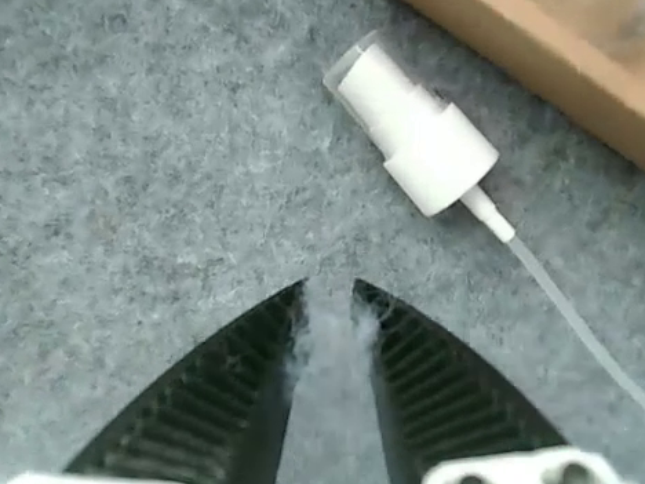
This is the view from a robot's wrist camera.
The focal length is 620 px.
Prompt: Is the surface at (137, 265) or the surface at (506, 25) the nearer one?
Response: surface at (506, 25)

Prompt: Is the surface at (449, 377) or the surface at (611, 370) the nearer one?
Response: surface at (449, 377)

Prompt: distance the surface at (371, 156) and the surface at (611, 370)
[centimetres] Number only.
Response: 9

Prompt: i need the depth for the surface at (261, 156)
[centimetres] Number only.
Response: 17

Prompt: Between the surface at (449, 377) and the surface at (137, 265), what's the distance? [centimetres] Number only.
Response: 10

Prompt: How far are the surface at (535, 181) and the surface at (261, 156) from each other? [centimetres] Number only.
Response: 8

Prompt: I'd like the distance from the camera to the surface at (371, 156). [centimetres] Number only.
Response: 17

